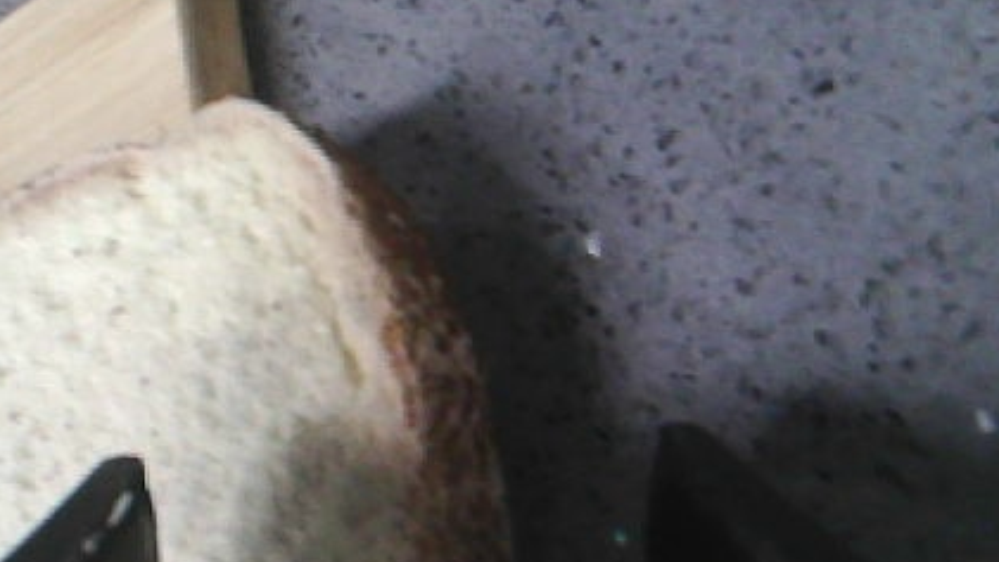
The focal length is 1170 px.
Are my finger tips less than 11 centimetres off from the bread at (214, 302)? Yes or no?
yes
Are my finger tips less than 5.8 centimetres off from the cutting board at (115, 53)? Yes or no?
no
